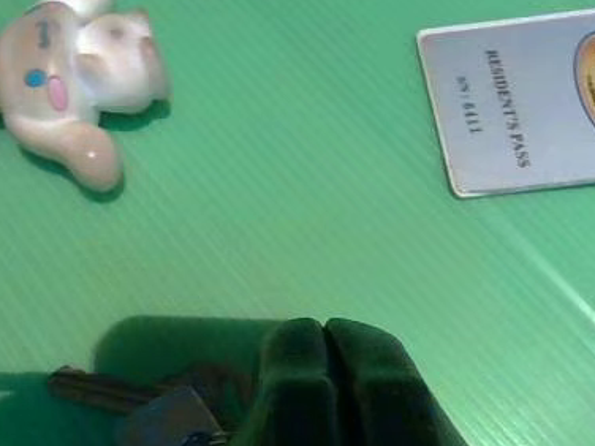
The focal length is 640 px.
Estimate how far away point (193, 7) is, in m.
0.180
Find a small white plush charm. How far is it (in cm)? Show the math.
Location: (70, 62)
Edge pixels: (20, 143), (149, 28)
Apparent size = √((149 − 20)² + (143 − 28)²) = 173 px
Actual size ≈ 3.9 cm
Distance from the camera = focal length × actual size ÷ apparent size = 640 × 3.9 ÷ 173 = 14.4 cm
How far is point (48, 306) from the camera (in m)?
0.150
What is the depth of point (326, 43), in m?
0.176
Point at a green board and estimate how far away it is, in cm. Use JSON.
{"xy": [583, 323], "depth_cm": 15.4}
